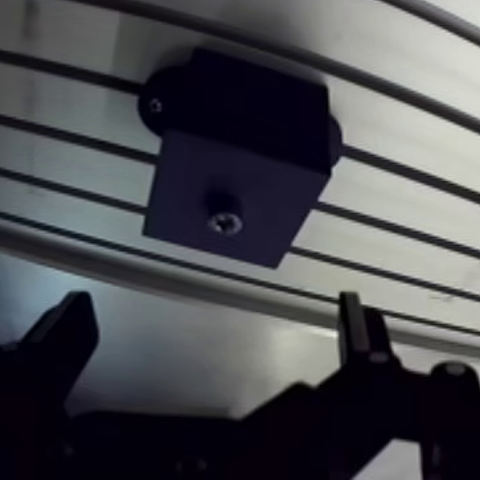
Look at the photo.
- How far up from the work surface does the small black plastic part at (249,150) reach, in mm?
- 77 mm
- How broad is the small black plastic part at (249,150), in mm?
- 74 mm
